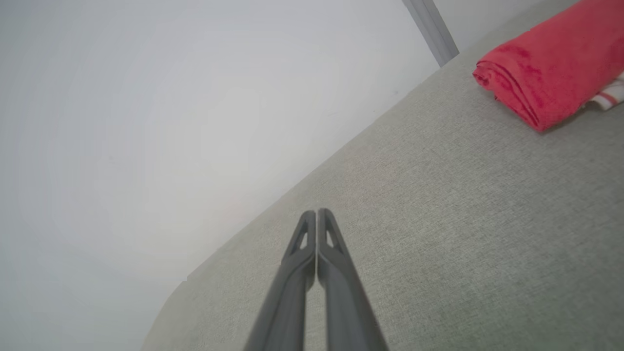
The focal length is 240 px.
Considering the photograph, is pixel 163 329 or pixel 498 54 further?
pixel 163 329

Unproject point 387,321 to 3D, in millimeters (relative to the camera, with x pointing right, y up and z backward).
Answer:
(58, -111, -181)

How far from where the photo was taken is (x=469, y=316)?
5.93 inches

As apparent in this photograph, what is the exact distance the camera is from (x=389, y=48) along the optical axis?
54.3cm

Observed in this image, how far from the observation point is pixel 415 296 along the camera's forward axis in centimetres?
17.9

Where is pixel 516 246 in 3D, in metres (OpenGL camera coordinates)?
(0.134, -0.047, -0.154)

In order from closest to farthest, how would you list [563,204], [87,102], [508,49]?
[563,204], [508,49], [87,102]

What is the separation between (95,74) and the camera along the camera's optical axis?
0.47 m

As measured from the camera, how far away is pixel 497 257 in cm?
15.8

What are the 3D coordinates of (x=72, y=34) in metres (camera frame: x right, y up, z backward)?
(-0.453, 0.267, -0.431)

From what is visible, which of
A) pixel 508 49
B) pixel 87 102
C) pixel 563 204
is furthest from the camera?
pixel 87 102

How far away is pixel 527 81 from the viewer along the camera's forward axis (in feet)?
0.63

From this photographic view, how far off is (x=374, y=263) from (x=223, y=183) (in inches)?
19.45

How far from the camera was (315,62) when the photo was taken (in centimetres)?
55.2

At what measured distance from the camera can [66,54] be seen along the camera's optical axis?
0.44 m

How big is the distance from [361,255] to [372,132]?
21.7 centimetres

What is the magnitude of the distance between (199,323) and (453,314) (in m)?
0.38

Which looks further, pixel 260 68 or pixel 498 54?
pixel 260 68

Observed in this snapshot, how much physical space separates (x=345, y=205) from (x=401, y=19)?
0.46 meters

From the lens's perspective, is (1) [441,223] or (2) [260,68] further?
(2) [260,68]

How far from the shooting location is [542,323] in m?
0.13

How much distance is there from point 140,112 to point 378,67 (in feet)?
1.80
